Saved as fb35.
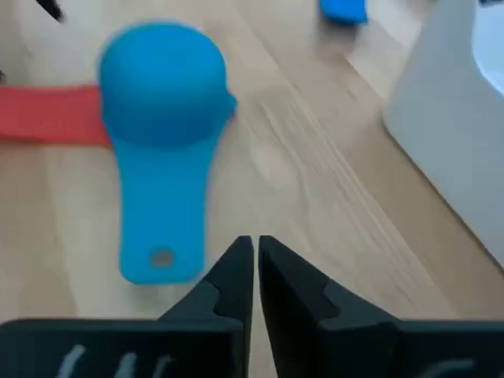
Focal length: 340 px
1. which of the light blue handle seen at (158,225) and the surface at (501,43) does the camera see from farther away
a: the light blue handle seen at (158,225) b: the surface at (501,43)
b
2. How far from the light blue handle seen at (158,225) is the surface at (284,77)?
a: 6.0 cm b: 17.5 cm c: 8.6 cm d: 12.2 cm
d
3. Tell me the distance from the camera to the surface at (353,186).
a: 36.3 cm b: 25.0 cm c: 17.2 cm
c
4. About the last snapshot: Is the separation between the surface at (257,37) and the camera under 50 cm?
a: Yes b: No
a
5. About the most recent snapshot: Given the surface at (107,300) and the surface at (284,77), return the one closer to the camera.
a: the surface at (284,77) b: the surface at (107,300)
b
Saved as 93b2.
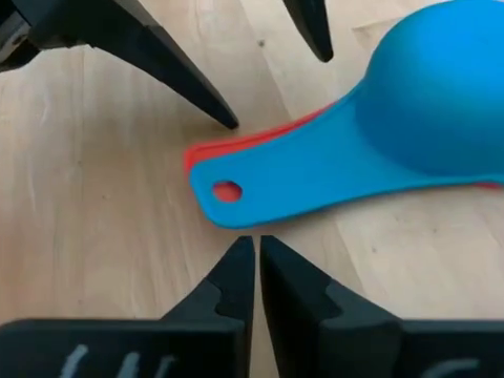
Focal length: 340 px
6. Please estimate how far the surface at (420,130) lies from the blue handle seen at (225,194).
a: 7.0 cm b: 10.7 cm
a
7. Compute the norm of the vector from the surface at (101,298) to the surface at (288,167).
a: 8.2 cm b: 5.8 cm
a
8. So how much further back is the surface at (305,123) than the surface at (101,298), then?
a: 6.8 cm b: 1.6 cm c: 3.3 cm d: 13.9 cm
c
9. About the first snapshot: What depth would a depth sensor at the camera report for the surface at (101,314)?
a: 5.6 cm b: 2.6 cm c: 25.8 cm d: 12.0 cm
d
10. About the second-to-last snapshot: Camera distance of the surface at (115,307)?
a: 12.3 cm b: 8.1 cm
a
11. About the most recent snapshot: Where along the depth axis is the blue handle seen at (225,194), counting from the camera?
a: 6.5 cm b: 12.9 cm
b
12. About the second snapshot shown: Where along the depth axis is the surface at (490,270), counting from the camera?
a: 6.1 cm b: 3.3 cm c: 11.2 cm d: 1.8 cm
c
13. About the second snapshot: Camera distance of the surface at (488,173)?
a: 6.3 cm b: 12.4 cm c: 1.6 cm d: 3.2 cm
b
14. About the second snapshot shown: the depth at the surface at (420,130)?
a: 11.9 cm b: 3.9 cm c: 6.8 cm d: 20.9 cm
a
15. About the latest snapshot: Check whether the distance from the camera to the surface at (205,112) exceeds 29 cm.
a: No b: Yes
a
